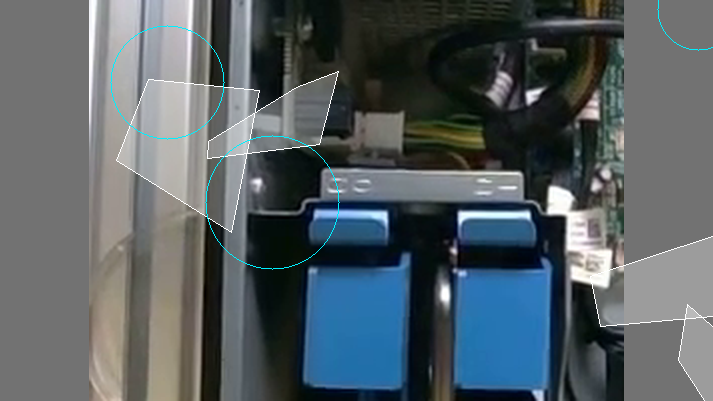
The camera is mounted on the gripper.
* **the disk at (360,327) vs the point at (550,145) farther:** The point at (550,145).
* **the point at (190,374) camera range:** 0.342 m.
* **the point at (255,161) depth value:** 0.176 m.
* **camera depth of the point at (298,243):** 0.181 m.
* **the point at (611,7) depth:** 0.227 m.
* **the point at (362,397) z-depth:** 0.197 m.
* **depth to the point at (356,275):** 0.174 m.
